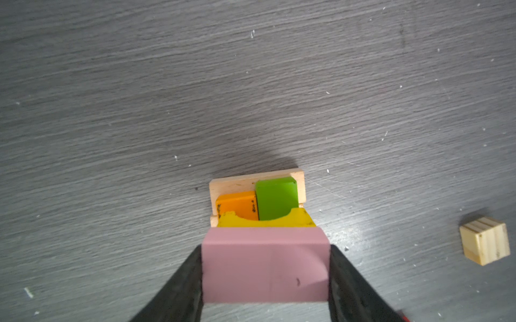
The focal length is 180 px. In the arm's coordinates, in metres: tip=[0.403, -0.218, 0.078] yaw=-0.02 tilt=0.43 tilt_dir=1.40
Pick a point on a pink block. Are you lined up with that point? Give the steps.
Pink block: pixel (265, 267)
Where the gripper would land: (261, 259)
Offset right in the picture ≈ 0.000 m
Offset up in the picture ≈ 0.004 m
Picture right, in the arm's axes = (cos(yaw), sin(yaw)) = (cos(-0.02), sin(-0.02)) = (1.000, -0.020)
Picture up, in the arm's axes = (-sin(yaw), cos(yaw)) = (0.020, 1.000)
Move = offset right × picture right + offset up × picture up = 0.000 × (1.000, -0.020) + 0.004 × (0.020, 1.000) = (0.000, 0.004) m
Target = tip + move = (0.403, -0.218) + (0.000, 0.004) = (0.403, -0.214) m
Distance to move = √(0.000² + 0.004²) = 0.004 m
Lined up (within 0.02 m)? 0.004 < 0.02, so yes
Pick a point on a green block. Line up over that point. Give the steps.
Green block: pixel (276, 198)
Where the gripper would land: (261, 259)
Offset right in the picture ≈ 0.013 m
Offset up in the picture ≈ 0.021 m
Picture right, in the arm's axes = (cos(yaw), sin(yaw)) = (cos(-0.02), sin(-0.02)) = (1.000, -0.020)
Picture up, in the arm's axes = (-sin(yaw), cos(yaw)) = (0.020, 1.000)
Move = offset right × picture right + offset up × picture up = 0.013 × (1.000, -0.020) + 0.021 × (0.020, 1.000) = (0.013, 0.021) m
Target = tip + move = (0.403, -0.218) + (0.013, 0.021) = (0.416, -0.197) m
Distance to move = √(0.013² + 0.021²) = 0.025 m
Lined up before moving (within 0.02 m)? 0.025 ≥ 0.02, so no
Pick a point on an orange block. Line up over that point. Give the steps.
Orange block: pixel (236, 204)
Where the gripper would land: (261, 259)
Offset right in the picture ≈ -0.016 m
Offset up in the picture ≈ 0.017 m
Picture right, in the arm's axes = (cos(yaw), sin(yaw)) = (cos(-0.02), sin(-0.02)) = (1.000, -0.020)
Picture up, in the arm's axes = (-sin(yaw), cos(yaw)) = (0.020, 1.000)
Move = offset right × picture right + offset up × picture up = -0.016 × (1.000, -0.020) + 0.017 × (0.020, 1.000) = (-0.016, 0.017) m
Target = tip + move = (0.403, -0.218) + (-0.016, 0.017) = (0.387, -0.201) m
Distance to move = √((-0.016)² + 0.017²) = 0.023 m
Lined up before moving (within 0.02 m)? 0.023 ≥ 0.02, so no
